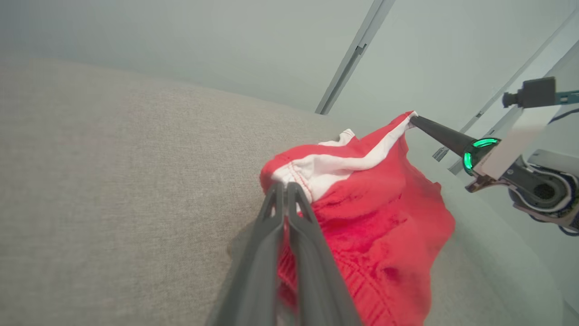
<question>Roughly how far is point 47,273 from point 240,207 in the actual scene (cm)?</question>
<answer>Around 10.4 cm</answer>
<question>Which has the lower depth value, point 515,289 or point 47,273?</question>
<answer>Point 47,273</answer>
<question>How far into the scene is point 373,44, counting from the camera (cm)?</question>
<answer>Around 68.4 cm</answer>
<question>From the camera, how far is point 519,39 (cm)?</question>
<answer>Around 86.7 cm</answer>
